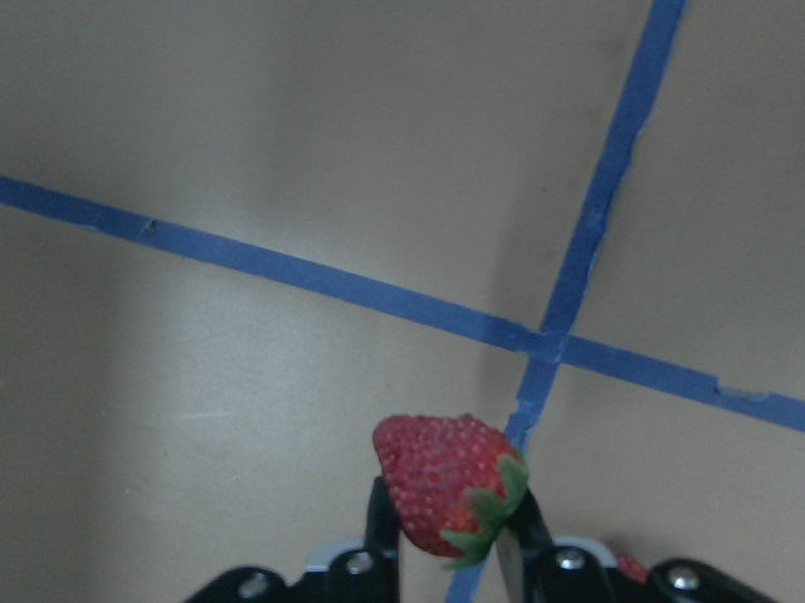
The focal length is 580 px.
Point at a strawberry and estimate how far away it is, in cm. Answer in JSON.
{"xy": [457, 480], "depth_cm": 12.0}
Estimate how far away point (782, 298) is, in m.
0.18
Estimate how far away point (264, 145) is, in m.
0.18
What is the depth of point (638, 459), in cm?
19.4
